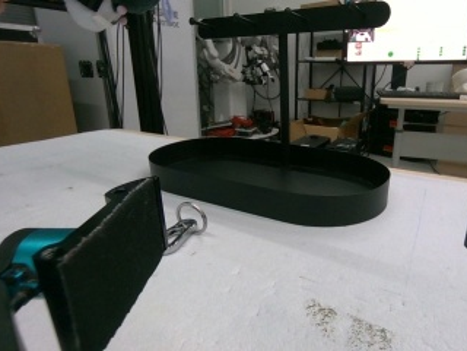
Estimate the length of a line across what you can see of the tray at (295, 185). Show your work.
True span: about 25.7 cm
Edge pixels: (149, 164), (386, 197)
Apparent span = sqrt((386 - 149)^2 + (197 - 164)^2) = 239 px
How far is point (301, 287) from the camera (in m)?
0.208
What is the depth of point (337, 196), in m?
0.273
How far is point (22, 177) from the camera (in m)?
0.399
